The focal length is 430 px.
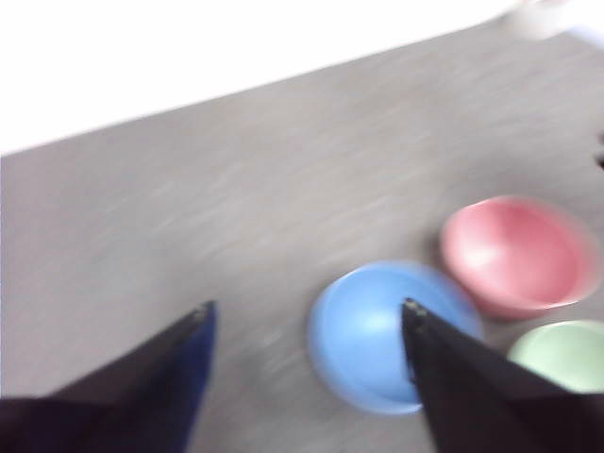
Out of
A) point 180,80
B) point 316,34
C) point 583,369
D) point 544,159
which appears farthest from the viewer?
point 316,34

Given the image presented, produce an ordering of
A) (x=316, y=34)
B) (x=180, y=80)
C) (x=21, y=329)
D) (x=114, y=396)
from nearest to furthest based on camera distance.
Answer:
(x=114, y=396) → (x=21, y=329) → (x=180, y=80) → (x=316, y=34)

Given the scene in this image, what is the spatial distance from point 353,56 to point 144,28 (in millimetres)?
421

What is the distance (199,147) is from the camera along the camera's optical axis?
72.1cm

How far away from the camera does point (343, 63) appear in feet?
2.96

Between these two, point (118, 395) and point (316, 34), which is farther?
point (316, 34)

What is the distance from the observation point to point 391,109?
791 millimetres

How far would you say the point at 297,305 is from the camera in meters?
0.51

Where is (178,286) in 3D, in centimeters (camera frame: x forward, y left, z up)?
(53.3, 16.2, -7.4)

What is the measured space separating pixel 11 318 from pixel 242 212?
0.999ft

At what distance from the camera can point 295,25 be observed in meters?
0.80

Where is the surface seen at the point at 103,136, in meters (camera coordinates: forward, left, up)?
(0.744, 0.355, 0.157)

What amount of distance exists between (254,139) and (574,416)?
71.1 centimetres

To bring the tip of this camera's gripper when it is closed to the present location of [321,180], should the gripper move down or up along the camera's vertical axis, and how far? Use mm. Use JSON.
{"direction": "up", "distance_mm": 99}

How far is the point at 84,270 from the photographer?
55.0cm

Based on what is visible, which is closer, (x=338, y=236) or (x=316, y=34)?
(x=338, y=236)

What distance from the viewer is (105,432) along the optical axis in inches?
2.88

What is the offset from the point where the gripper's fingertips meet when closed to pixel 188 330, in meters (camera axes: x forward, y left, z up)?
(-0.025, 0.030, 0.001)

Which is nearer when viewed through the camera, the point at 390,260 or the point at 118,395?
the point at 118,395

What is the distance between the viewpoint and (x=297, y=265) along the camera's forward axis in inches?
21.74

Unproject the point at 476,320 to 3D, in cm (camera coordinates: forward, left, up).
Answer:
(50.1, -19.4, -10.9)

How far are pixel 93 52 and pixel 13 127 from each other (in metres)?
0.18

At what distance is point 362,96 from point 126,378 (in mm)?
797

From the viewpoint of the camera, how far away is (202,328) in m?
0.11

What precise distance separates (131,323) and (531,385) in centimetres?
49.1

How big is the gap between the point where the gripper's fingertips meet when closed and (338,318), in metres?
0.34

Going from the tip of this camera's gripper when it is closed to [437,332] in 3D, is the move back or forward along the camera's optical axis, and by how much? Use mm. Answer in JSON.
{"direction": "back", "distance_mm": 27}
